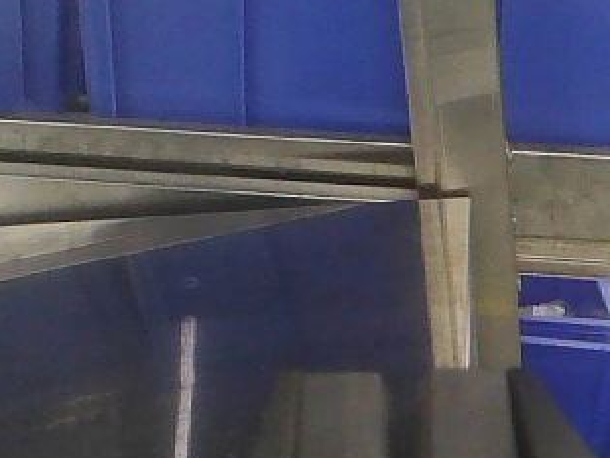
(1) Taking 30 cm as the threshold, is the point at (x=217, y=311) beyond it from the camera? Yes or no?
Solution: Yes
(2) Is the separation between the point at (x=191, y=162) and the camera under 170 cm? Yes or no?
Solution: Yes
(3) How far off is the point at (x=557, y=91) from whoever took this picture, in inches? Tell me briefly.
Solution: Seen from the camera, the point at (x=557, y=91) lies at a depth of 27.2 in.
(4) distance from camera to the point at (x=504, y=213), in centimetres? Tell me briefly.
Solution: From the viewpoint of this photo, the point at (x=504, y=213) is 65.4 cm away.
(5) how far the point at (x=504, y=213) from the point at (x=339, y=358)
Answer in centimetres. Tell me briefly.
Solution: The distance separating the point at (x=504, y=213) and the point at (x=339, y=358) is roughly 22.4 cm.
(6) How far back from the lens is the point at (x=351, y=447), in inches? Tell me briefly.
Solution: In this image, the depth of the point at (x=351, y=447) is roughly 3.9 in.
